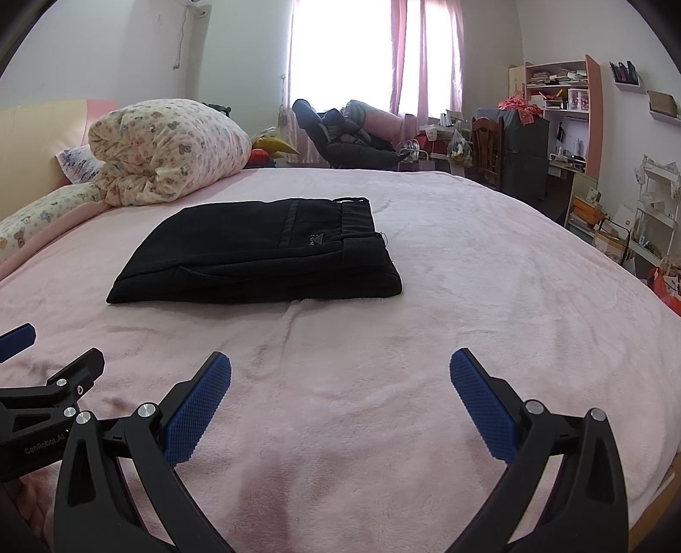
The spot at pixel (171, 231) has a depth from the camera of 309 millimetres.
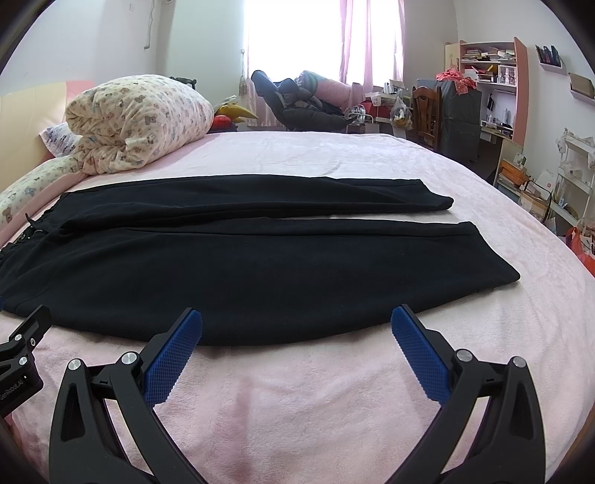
The spot at pixel (357, 290) has a depth from the camera of 191 millimetres.
